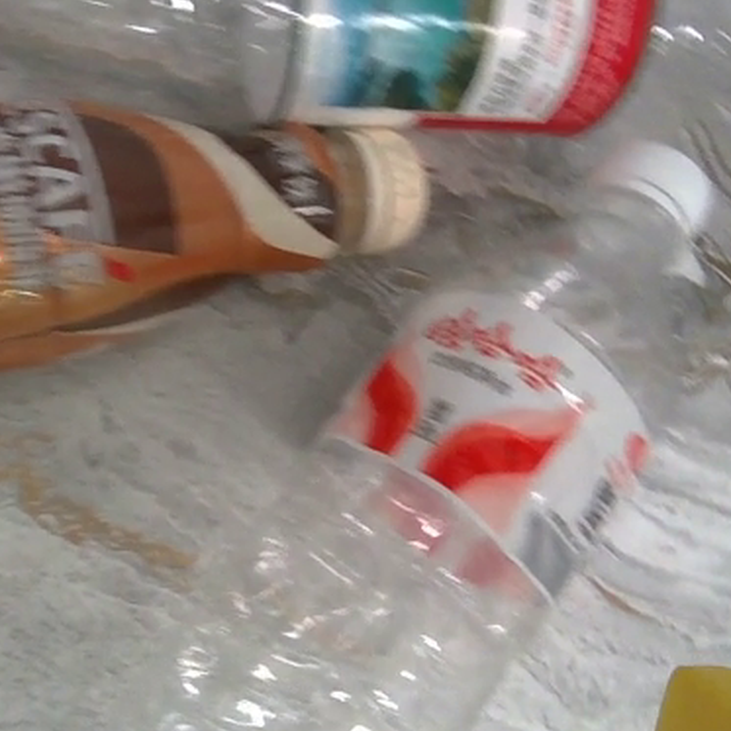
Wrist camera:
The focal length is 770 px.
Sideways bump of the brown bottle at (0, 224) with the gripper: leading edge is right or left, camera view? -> Left.
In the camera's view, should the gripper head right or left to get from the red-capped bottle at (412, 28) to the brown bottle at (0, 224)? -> Left.
